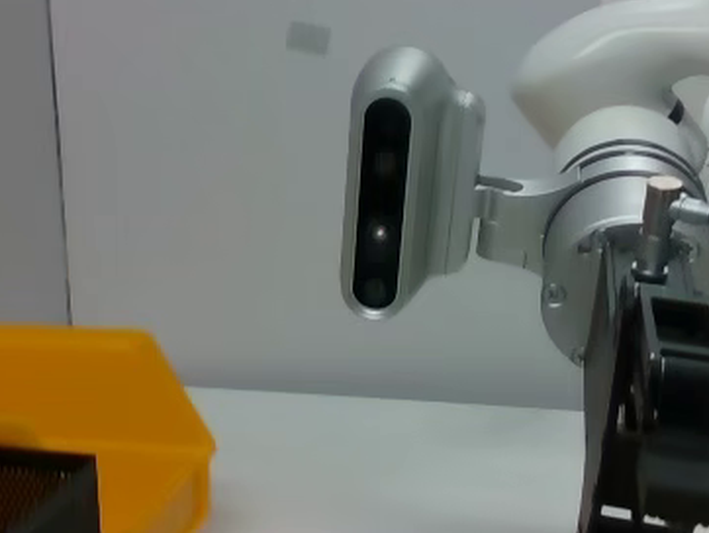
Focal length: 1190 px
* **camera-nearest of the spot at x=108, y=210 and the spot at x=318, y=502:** the spot at x=318, y=502
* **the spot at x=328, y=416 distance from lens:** 84 cm
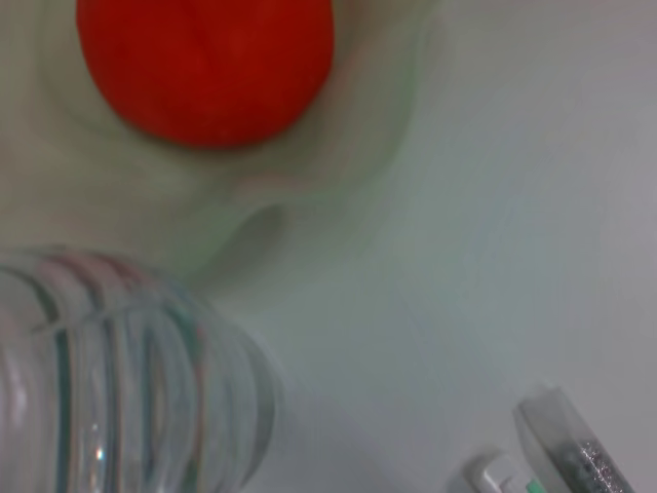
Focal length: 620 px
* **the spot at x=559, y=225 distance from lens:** 23 cm
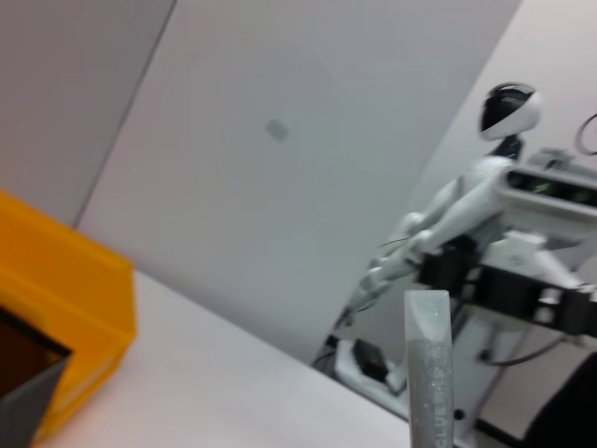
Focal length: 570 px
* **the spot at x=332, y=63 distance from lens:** 75 cm
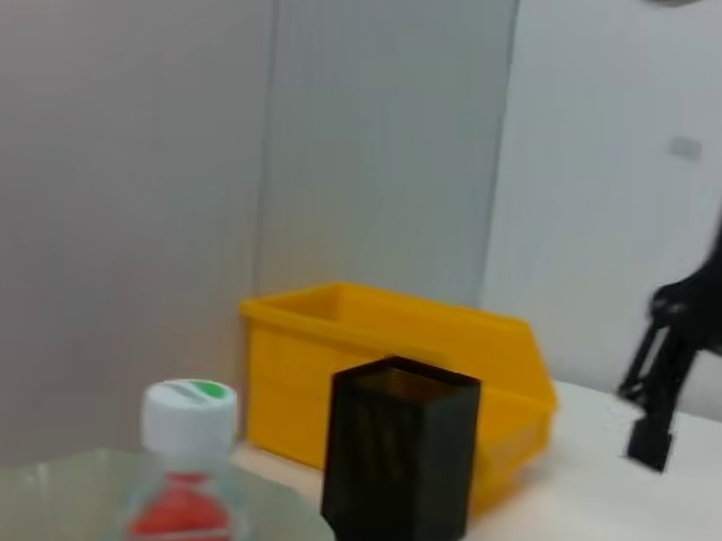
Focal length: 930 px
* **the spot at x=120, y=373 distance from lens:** 64 cm
